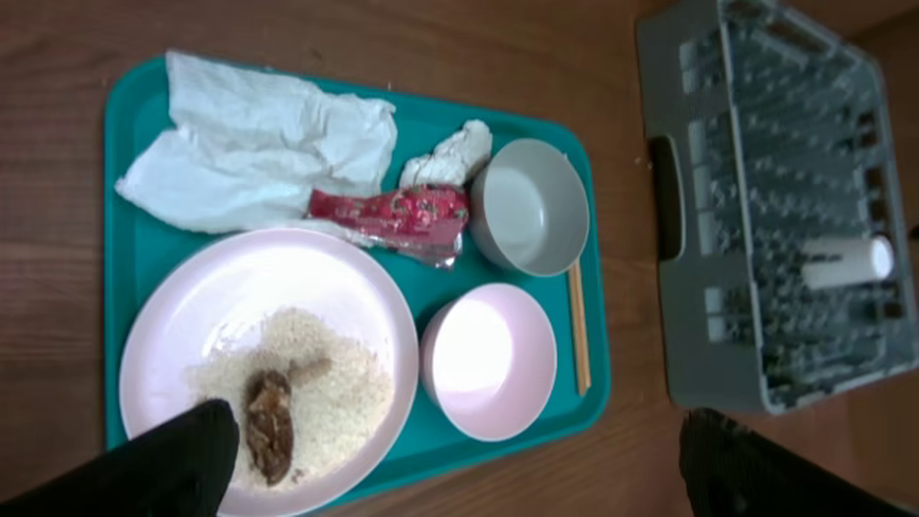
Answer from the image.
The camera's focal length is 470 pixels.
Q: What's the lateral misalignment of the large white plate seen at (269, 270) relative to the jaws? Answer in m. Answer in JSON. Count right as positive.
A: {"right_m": -0.130}
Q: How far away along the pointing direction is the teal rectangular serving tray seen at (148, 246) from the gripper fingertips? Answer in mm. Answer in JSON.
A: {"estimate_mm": 190}
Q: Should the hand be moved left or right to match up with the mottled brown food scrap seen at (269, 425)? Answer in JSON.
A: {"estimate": "left"}
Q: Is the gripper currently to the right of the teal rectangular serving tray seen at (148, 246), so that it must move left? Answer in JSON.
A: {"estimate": true}
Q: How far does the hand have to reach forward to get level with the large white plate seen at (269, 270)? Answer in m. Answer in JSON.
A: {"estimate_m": 0.208}
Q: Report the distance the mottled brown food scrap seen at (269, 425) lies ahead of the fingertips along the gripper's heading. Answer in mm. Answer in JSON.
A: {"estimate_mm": 145}
